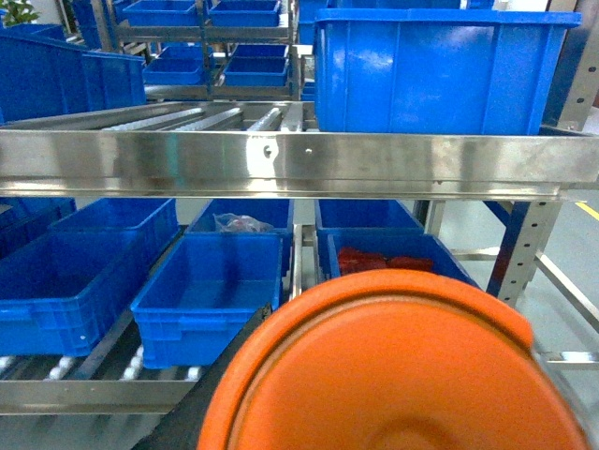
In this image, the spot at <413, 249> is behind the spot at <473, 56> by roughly 28.1 inches.
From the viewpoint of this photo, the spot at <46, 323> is 33.8 inches away.
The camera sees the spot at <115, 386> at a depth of 31.9 inches.
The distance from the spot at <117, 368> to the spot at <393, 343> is 37.5 inches.
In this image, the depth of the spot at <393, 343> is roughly 4.4 inches.
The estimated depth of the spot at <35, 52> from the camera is 29.9 inches.
